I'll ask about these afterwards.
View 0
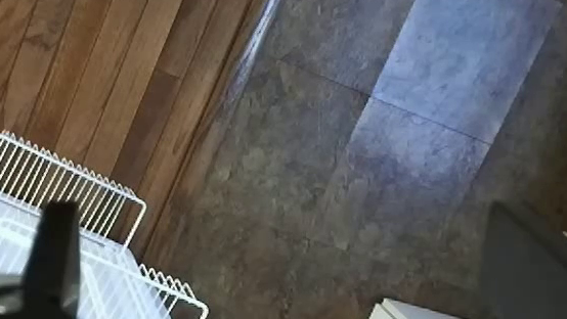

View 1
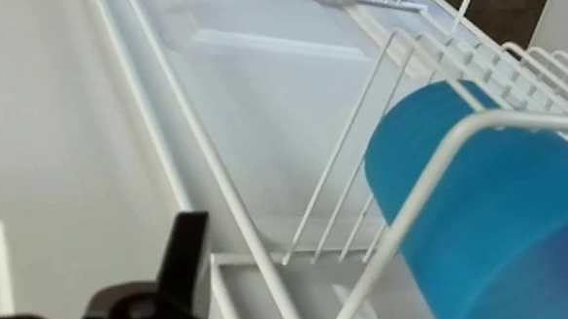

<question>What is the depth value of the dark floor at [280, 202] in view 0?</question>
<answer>4.7 feet</answer>
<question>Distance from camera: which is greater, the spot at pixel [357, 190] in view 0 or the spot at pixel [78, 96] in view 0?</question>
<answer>the spot at pixel [357, 190] in view 0</answer>
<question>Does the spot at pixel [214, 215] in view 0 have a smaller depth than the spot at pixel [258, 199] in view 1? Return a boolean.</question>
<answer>false</answer>
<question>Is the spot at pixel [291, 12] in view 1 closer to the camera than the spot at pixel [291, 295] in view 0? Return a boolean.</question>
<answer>true</answer>
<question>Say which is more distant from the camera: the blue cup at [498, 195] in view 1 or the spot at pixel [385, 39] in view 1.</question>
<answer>the spot at pixel [385, 39] in view 1</answer>
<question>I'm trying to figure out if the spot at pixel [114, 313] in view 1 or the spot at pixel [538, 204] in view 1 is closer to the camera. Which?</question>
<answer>the spot at pixel [114, 313] in view 1</answer>
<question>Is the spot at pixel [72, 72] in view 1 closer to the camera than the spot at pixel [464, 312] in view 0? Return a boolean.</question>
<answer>true</answer>
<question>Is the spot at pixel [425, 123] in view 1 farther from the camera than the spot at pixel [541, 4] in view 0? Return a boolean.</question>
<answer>false</answer>
